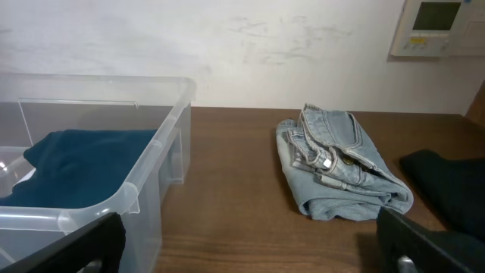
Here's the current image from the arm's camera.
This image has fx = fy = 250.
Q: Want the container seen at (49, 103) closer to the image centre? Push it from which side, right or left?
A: left
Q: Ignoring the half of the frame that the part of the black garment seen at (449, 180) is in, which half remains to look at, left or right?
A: left
